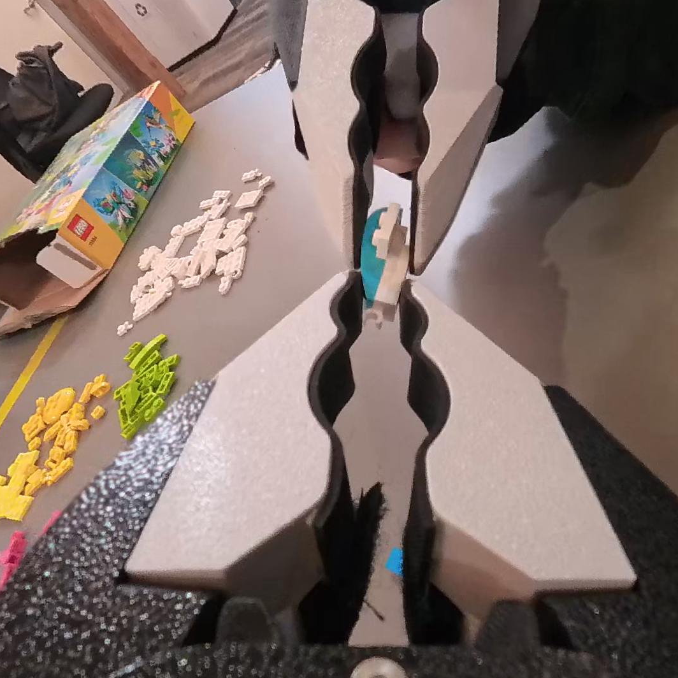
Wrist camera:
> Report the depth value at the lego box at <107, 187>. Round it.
55 centimetres
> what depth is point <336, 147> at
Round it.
16 centimetres
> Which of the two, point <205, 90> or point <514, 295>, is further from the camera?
Point <205, 90>
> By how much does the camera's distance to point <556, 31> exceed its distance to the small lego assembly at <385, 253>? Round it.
8 centimetres
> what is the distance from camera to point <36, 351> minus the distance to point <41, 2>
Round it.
-390 centimetres
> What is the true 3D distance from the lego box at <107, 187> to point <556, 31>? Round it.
47 centimetres
